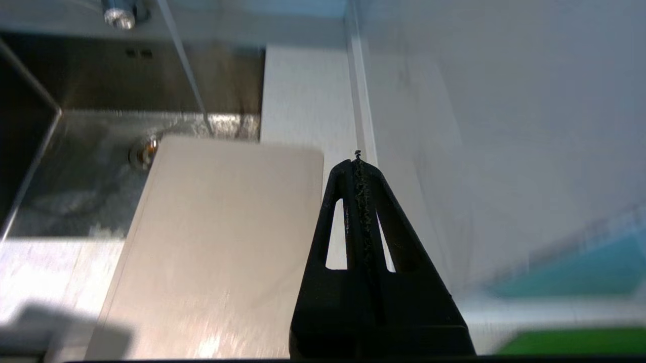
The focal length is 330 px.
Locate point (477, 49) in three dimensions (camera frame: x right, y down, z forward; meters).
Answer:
(0.116, -0.099, 0.242)

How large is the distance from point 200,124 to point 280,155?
338 mm

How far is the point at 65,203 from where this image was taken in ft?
2.09

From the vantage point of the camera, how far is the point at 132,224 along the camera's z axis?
17.08 inches

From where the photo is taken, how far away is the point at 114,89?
0.70 m

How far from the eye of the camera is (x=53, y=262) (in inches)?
15.77

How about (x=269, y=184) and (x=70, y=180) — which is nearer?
(x=269, y=184)

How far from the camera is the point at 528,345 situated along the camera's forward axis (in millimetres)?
380

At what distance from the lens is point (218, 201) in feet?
1.51

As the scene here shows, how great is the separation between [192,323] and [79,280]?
152mm

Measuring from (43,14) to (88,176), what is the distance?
0.988 ft

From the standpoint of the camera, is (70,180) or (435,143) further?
(70,180)

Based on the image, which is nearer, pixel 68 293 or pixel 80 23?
pixel 68 293

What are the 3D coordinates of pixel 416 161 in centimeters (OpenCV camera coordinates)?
(9.4, -2.0, 33.0)

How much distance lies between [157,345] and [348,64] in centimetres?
53.1

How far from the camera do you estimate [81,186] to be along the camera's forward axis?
65.5 centimetres

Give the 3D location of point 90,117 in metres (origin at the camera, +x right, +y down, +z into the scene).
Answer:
(-0.538, -0.149, 0.748)

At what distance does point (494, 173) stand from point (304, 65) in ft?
1.53

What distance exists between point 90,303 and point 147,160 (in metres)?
0.38

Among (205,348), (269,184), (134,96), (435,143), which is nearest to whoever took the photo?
(435,143)

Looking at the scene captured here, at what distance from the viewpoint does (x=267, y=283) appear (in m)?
0.41

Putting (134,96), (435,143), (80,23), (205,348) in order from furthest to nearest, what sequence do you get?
(134,96), (80,23), (205,348), (435,143)

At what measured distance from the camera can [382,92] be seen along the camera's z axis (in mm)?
446
